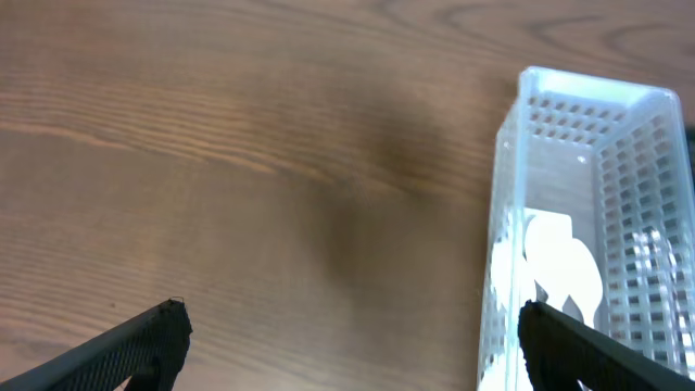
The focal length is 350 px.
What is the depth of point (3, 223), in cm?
33.6
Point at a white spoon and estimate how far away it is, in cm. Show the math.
Pixel: (584, 282)
Edge pixels: (570, 284), (602, 281)
Apparent span = sqrt((602 - 570)^2 + (284 - 281)^2) = 32 px
Real span: about 2.9 cm
Depth = focal length * real span / apparent span = 350 * 2.9 / 32 = 31.7 cm
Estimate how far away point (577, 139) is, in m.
0.363
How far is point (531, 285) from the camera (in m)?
0.324
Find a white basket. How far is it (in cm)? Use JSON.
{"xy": [592, 164], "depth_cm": 36.9}
